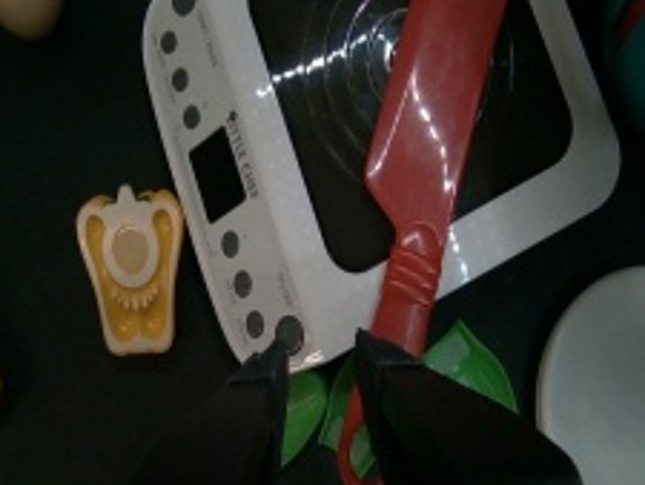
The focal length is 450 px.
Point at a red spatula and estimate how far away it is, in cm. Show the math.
Position in the image: (425, 127)
Endpoints: (379, 123), (468, 145)
Span in the image = √((468 − 379)² + (145 − 123)²) = 92 px
Actual span ≈ 3.7 cm
Distance from the camera = focal length × actual span / span in the image = 450 × 3.7 / 92 = 18.1 cm
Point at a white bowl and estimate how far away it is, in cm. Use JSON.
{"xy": [603, 371], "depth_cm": 20.5}
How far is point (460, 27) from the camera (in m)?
0.188
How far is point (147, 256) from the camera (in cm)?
20.4
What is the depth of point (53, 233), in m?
0.225
